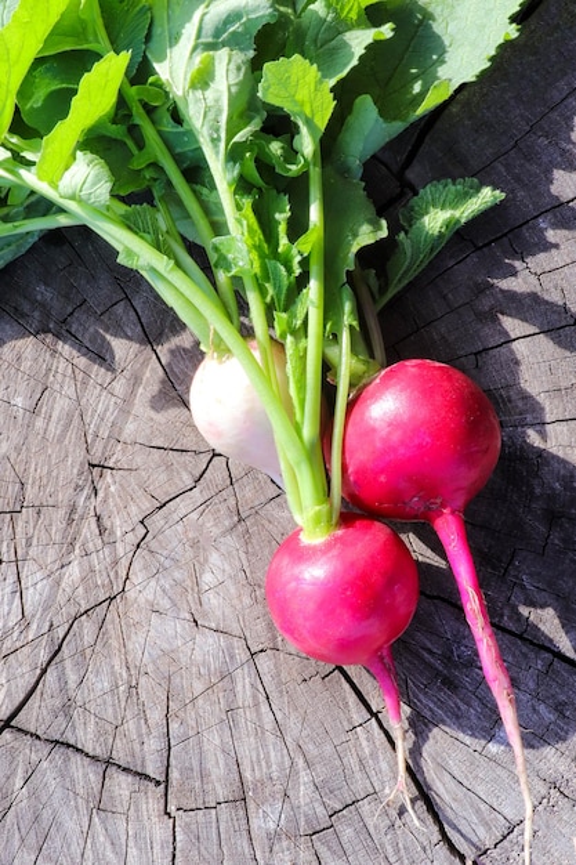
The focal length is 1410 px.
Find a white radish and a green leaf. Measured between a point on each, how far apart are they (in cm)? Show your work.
White radish: pixel (238, 409), depth ≈ 38.4 cm
Green leaf: pixel (82, 115), depth ≈ 35.0 cm
Difference in the image plane ≈ 8.2 cm
Depth difference = 38.4 - 35.0 = 3.4 cm
Distance = √(difference in the image plane² + depth difference²) = √(8.2² + 3.4²) = 8.9 cm
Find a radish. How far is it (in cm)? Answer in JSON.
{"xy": [434, 484], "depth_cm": 37.5}
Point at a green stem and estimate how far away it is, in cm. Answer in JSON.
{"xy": [317, 359], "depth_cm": 37.3}
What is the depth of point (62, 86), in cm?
38.2
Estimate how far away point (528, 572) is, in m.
0.403
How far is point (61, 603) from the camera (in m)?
0.422
